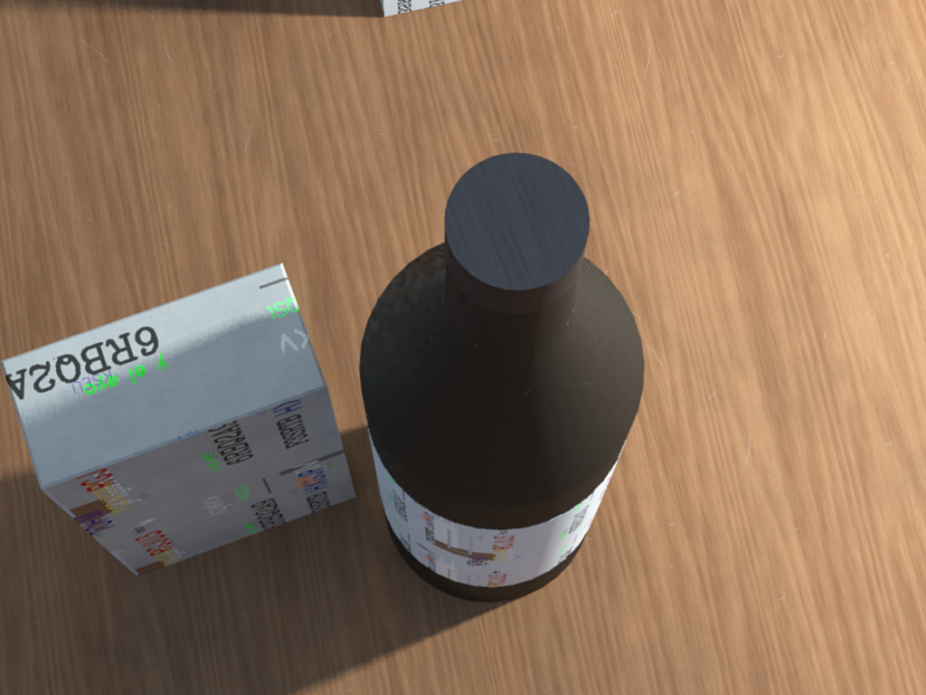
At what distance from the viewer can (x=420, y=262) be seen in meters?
0.484

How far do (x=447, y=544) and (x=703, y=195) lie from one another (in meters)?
0.211

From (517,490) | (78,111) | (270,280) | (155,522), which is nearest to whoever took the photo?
(517,490)

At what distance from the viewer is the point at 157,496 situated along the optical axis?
1.833 ft

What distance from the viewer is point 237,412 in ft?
1.672

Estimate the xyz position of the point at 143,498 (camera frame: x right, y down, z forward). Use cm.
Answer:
(-9.6, 4.5, 55.4)

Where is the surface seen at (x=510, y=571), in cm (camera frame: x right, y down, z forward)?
(1.5, 7.2, 58.9)

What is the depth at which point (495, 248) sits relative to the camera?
376 millimetres

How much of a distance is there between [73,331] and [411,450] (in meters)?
0.250

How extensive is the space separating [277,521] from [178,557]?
1.46 inches

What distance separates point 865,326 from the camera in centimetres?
68.6

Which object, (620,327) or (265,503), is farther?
(265,503)

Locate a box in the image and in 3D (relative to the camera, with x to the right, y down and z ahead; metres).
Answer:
[184, 423], at (-0.077, 0.021, 0.509)

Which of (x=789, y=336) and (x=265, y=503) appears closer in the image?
(x=265, y=503)

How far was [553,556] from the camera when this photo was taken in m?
0.593

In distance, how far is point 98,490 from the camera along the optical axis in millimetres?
527

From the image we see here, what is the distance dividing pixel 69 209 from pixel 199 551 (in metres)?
0.142

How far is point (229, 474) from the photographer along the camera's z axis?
22.27 inches
